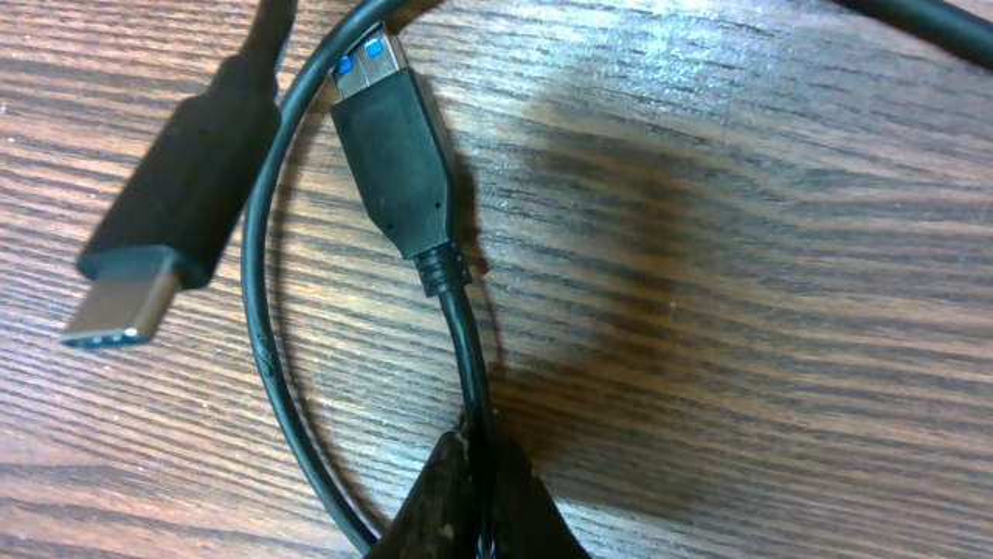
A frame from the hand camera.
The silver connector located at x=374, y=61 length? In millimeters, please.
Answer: 13 mm or so.
